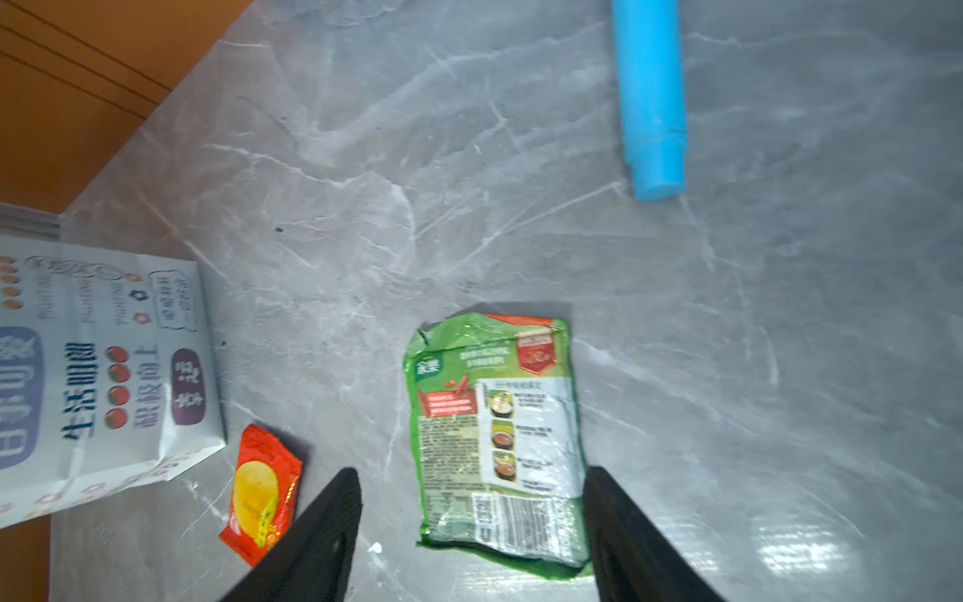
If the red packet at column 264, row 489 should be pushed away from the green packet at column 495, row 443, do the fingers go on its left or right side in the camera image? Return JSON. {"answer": "right"}
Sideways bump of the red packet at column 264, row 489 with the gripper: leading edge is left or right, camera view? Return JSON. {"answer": "left"}
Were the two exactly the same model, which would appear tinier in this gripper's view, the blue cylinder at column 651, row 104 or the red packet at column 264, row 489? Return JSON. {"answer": "the red packet"}
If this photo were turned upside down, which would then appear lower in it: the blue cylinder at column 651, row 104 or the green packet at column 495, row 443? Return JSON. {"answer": "the blue cylinder"}
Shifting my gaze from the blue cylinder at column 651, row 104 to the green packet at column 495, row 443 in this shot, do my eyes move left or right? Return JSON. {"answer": "left"}
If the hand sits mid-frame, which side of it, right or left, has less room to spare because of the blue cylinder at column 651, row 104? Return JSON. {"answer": "right"}
